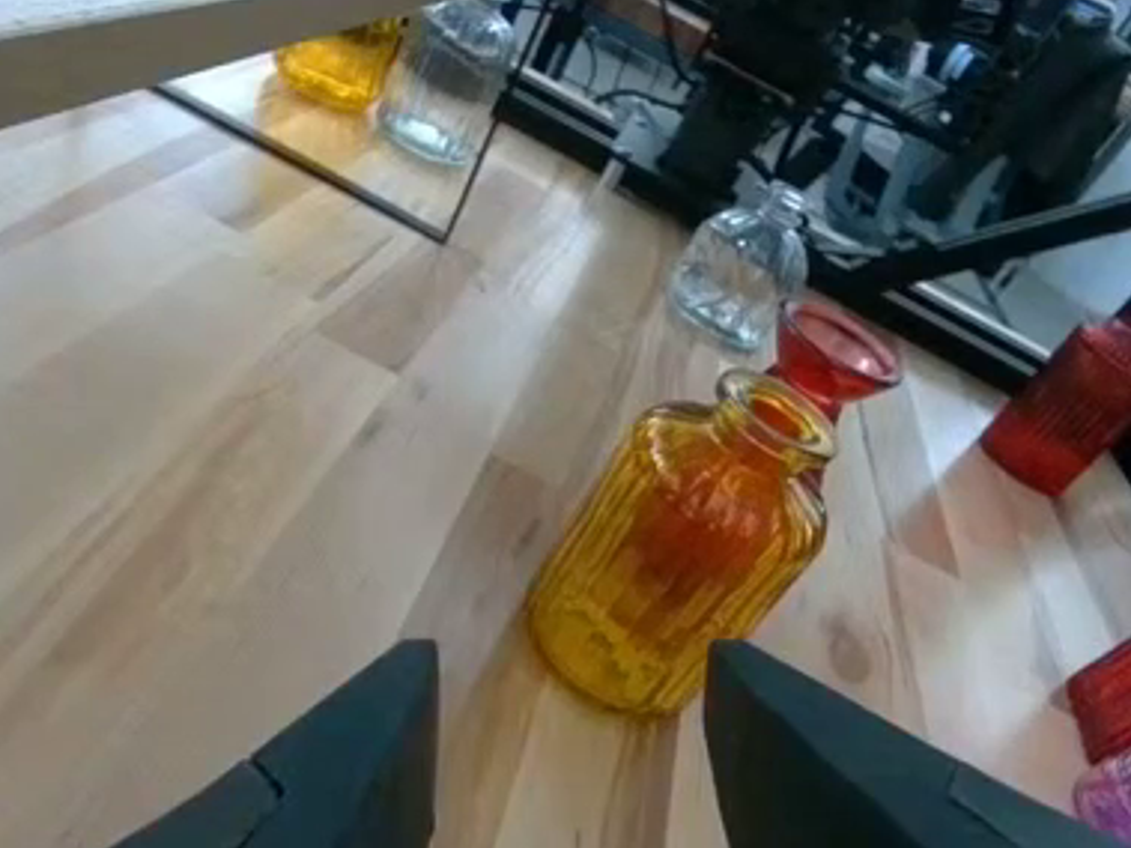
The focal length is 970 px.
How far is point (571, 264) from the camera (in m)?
0.534
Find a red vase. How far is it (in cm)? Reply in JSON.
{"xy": [1078, 404], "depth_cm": 54.9}
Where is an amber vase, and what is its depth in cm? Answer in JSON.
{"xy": [693, 538], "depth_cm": 24.9}
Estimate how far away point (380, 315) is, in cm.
40.2
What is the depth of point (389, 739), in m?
0.078
